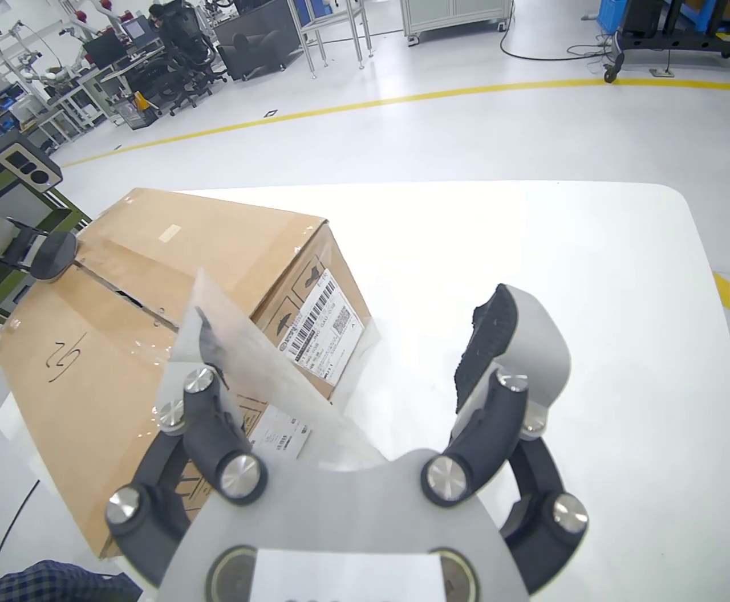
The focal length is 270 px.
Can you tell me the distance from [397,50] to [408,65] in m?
0.51

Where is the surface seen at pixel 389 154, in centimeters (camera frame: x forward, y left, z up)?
(166.1, -21.1, 85.9)

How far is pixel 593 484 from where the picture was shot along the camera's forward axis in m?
0.20

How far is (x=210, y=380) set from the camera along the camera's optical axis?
0.269 feet

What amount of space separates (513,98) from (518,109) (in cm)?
15.5

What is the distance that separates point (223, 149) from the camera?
2407mm

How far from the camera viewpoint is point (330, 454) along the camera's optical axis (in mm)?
269

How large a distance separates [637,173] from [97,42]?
545.6 cm

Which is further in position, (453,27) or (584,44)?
(453,27)

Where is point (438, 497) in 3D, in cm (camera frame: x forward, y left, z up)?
(5.3, -1.7, -4.1)

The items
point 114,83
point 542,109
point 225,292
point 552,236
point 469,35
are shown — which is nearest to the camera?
point 225,292

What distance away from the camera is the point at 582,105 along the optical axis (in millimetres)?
1413

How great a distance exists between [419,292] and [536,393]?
261 mm

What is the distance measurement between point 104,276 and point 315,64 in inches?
152.92

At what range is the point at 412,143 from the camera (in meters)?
1.65

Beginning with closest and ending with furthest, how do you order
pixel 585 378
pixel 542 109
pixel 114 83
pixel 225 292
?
pixel 225 292
pixel 585 378
pixel 542 109
pixel 114 83

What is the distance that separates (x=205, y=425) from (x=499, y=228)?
37.9cm

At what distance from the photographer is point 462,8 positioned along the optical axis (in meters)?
2.25

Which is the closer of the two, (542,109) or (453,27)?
(542,109)

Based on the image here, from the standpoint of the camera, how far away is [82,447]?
0.508ft

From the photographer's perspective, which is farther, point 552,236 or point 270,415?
point 552,236

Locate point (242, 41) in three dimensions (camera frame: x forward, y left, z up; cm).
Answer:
(316.0, 138.6, 312.3)

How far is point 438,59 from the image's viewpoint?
2.26 m
